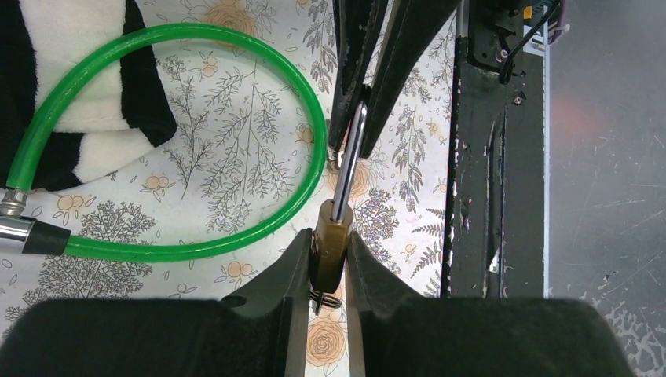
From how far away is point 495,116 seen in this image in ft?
1.234

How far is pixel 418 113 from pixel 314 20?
0.139 metres

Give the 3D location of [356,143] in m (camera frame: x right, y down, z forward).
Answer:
(0.007, -0.016, 0.112)

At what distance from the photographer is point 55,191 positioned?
0.805 ft

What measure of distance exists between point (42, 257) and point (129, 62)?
15.5 centimetres

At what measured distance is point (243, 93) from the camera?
11.68 inches

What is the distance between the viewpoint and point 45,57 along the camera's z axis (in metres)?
0.219

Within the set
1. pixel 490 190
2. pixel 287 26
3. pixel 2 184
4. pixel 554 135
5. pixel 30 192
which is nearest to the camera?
pixel 2 184

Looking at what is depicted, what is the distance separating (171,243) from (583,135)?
0.474m

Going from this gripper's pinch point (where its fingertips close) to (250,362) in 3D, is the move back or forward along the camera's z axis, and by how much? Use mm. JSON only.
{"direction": "back", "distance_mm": 101}

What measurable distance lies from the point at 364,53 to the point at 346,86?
1.2cm

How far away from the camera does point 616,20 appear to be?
46.2cm

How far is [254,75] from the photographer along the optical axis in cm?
30.2

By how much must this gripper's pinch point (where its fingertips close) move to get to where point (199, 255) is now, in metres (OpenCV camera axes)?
(-0.101, 0.030, 0.108)

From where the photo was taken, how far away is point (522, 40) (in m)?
0.367

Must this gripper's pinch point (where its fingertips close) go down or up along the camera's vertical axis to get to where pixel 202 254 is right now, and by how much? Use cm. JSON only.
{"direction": "down", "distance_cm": 2.9}

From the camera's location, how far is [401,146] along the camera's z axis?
1.109ft

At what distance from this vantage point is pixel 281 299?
0.073 m

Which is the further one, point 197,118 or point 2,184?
point 197,118

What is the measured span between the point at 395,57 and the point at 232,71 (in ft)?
0.788

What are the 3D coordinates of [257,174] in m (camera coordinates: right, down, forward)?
(-0.066, -0.015, 0.292)

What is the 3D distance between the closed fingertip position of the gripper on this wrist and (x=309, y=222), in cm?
15.2

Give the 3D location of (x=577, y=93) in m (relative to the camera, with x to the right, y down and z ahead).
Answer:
(0.306, -0.124, 0.420)

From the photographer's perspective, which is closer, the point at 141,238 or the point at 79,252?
the point at 79,252

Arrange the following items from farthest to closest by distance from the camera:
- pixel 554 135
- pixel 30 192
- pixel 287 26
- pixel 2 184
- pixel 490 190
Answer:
pixel 554 135 > pixel 490 190 > pixel 287 26 > pixel 30 192 > pixel 2 184

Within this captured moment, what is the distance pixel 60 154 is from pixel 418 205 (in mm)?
295
